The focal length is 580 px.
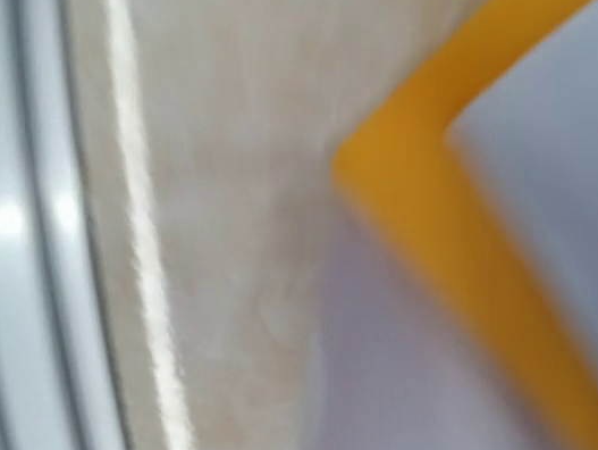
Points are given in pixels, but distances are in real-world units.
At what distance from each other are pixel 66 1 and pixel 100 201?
0.211 feet

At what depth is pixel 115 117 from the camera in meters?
0.17

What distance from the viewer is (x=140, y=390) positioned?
0.577 feet

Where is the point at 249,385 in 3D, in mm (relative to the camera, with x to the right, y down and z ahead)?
(-15, 49, 174)

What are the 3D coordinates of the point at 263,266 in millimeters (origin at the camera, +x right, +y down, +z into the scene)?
(-10, 12, 172)

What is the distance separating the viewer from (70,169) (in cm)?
17.1

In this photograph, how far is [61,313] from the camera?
0.573ft

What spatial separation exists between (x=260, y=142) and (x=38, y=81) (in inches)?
2.89

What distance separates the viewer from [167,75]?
0.17 meters

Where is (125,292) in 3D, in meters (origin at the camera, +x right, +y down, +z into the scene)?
(-0.054, 0.021, 0.174)

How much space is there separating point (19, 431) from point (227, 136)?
121 millimetres

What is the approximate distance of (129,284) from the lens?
0.17 m

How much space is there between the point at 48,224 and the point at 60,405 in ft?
0.20

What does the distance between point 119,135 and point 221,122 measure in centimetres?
3.2

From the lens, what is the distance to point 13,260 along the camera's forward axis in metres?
0.17

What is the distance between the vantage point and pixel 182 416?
0.17 meters

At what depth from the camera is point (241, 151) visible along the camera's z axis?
0.17 m
